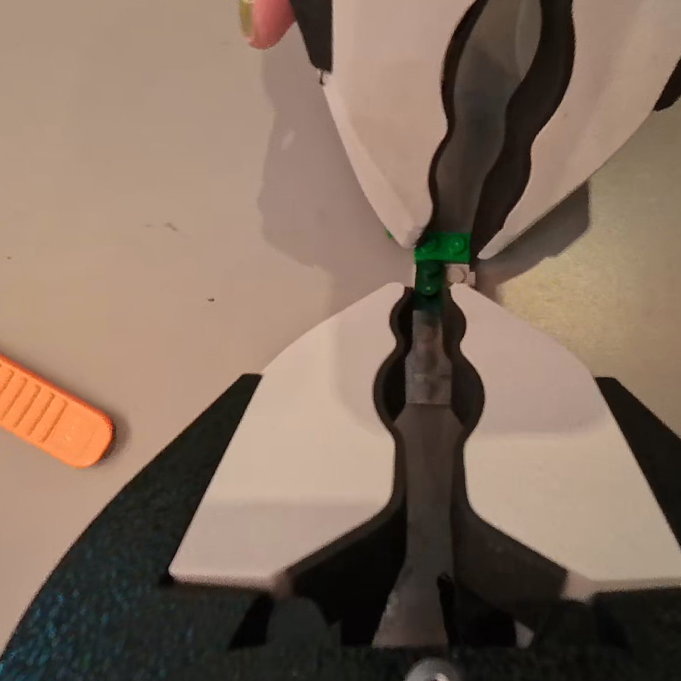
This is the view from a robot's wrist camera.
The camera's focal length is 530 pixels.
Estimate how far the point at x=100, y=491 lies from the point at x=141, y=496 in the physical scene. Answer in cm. 9.3 centimetres.
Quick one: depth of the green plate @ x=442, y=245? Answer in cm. 14.6 centimetres.
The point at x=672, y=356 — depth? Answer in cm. 13.9 centimetres.
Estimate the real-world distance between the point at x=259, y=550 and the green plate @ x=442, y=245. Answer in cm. 10.1 centimetres.
